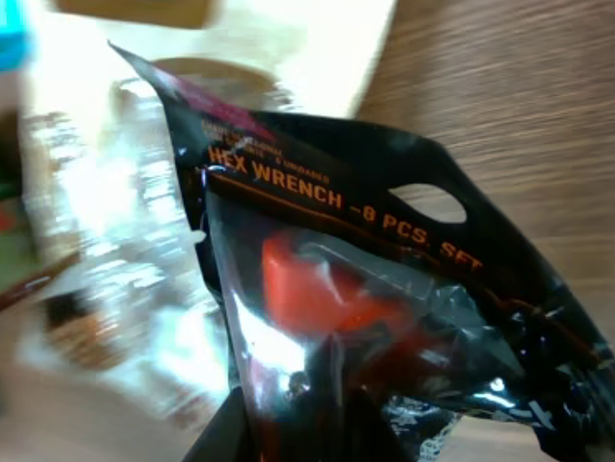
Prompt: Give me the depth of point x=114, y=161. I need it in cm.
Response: ~18.6 cm

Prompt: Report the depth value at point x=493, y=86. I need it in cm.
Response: ~13.7 cm

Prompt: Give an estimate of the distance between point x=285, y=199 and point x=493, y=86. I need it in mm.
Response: ~81 mm

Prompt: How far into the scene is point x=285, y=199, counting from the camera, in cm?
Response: ~8.3 cm

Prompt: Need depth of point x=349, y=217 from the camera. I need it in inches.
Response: ~3.4 in

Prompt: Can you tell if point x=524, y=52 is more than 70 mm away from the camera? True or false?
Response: True

